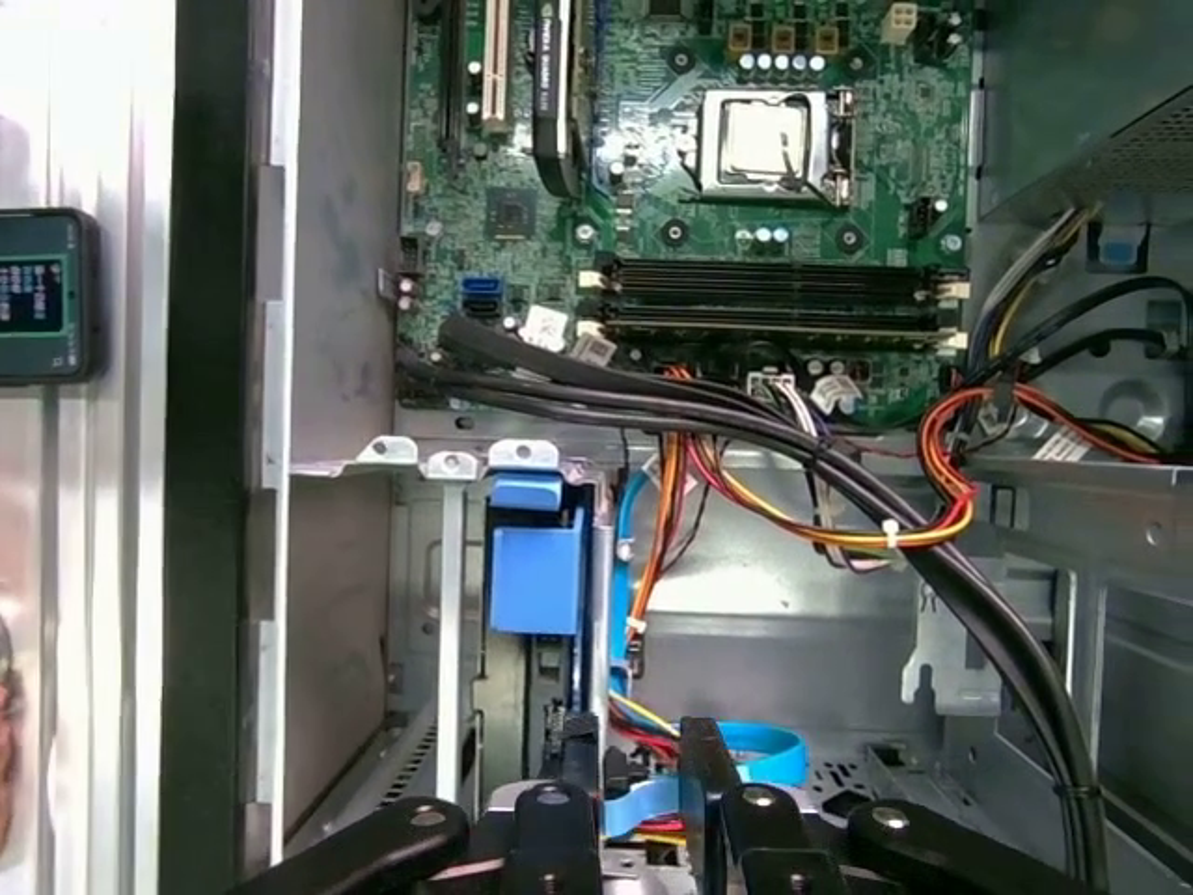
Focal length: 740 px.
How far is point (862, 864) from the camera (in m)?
0.103
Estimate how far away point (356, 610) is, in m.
0.293
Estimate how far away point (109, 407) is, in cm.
34.5
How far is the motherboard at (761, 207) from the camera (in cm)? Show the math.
Physical size ≈ 24.4 cm
Edges: (402, 195), (967, 215)
Size in the image = √((967 − 402)² + (215 − 195)²) = 565 px
Distance from the camera = focal length × physical size ÷ size in the image = 740 × 24.4 ÷ 565 = 32.0 cm
